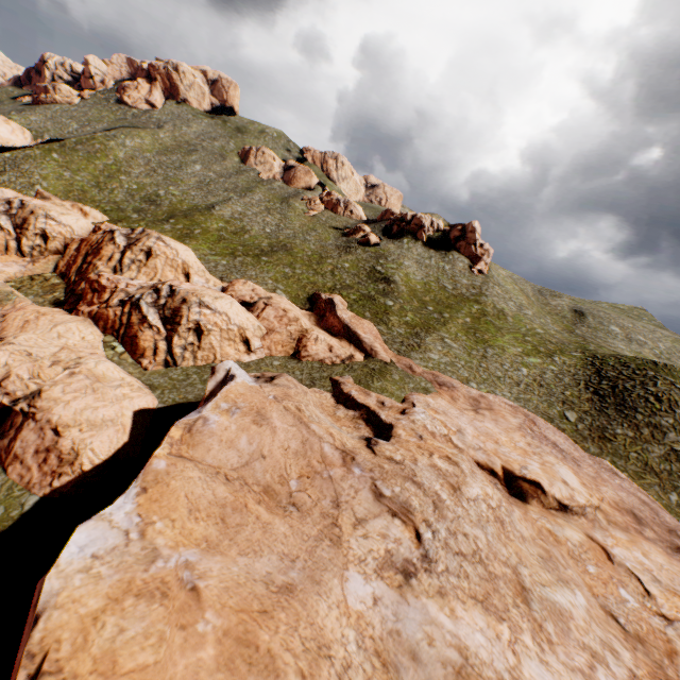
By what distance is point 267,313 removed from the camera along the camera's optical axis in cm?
4088

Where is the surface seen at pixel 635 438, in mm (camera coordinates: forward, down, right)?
(33094, 9566, 28802)

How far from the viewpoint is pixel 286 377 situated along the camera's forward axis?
25.9 meters

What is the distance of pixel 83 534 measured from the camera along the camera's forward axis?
39.6 ft

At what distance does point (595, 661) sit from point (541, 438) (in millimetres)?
18224

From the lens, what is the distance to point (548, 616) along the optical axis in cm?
1495

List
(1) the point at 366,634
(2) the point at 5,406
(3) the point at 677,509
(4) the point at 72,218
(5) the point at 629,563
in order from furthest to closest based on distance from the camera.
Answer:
(4) the point at 72,218
(3) the point at 677,509
(2) the point at 5,406
(5) the point at 629,563
(1) the point at 366,634

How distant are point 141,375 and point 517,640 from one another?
3185 cm

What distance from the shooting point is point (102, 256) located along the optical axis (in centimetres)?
4156

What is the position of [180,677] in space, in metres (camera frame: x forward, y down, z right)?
(8.81, 8.74, -4.14)

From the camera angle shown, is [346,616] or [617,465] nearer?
[346,616]

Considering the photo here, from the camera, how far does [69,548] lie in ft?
37.7

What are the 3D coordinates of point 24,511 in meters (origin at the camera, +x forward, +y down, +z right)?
(19.39, 9.79, -17.97)

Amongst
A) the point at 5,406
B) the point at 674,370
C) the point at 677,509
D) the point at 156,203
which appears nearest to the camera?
the point at 5,406

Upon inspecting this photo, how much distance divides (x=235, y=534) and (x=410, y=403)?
20966 mm

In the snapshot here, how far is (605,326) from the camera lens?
66562 millimetres

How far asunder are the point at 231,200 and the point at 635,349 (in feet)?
281

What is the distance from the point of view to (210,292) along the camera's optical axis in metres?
36.8

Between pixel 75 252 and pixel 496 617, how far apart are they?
2181 inches

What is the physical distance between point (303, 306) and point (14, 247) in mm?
37997

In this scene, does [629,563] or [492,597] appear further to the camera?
[629,563]

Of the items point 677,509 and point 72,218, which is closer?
point 677,509

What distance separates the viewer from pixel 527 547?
739 inches
